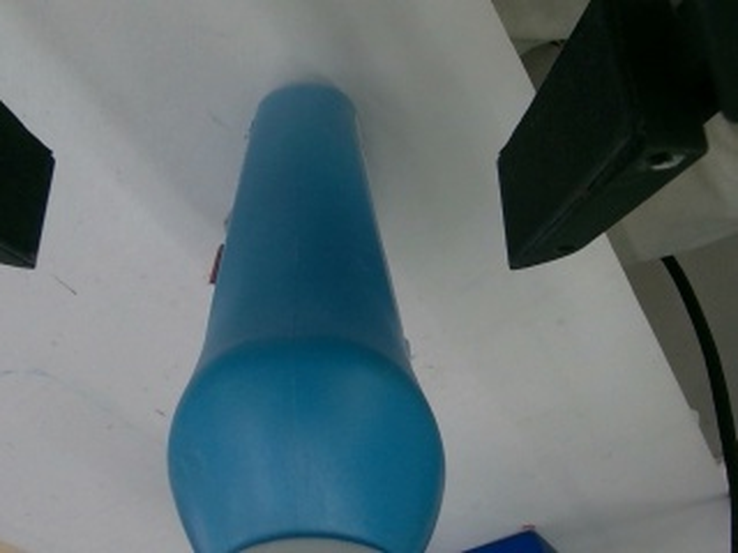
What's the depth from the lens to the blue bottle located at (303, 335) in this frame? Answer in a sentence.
It's about 3.2 inches away.

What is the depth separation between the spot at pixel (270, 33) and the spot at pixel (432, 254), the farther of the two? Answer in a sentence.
It's 2.7 inches deeper.

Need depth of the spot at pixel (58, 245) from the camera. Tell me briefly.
Estimated at 9.2 inches.

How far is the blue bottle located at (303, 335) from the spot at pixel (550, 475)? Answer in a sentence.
My estimate is 14.3 inches.

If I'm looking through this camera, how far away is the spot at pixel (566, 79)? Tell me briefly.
About 2.9 inches.

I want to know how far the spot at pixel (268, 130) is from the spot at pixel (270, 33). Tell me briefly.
Around 2.2 inches.

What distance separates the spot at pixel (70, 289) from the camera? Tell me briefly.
Approximately 9.8 inches.

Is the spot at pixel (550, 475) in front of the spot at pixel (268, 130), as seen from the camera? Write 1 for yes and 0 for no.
0

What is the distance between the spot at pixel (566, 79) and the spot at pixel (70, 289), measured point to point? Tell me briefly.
roughly 10.1 inches

